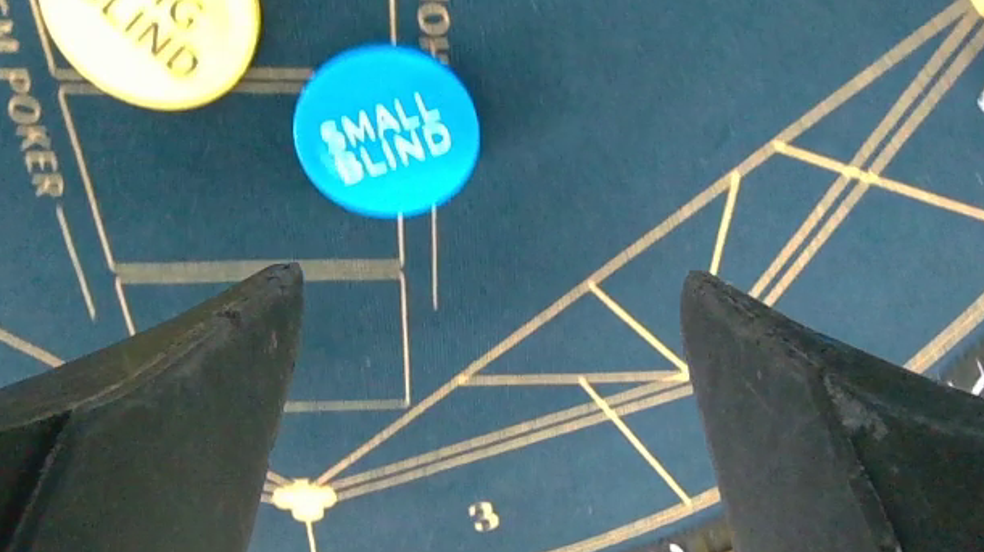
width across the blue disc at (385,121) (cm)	5.0
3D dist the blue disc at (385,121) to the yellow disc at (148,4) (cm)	6.3
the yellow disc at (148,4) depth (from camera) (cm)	16.5
